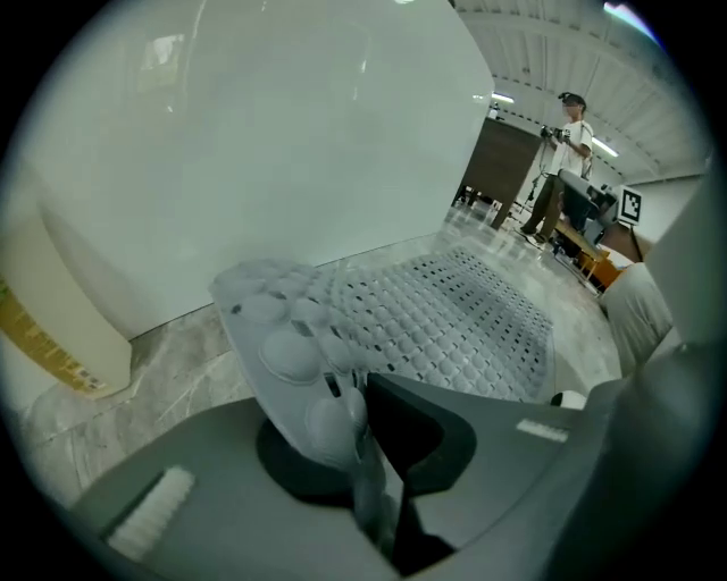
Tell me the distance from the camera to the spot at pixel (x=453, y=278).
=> 37.1 cm.
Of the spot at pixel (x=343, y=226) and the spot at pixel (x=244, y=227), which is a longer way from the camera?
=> The spot at pixel (x=343, y=226).
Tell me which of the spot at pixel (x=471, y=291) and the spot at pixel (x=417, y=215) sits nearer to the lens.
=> The spot at pixel (x=471, y=291).
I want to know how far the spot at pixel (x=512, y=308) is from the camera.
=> 34.2 cm.
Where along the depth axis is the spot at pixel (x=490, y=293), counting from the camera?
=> 36.6 cm.
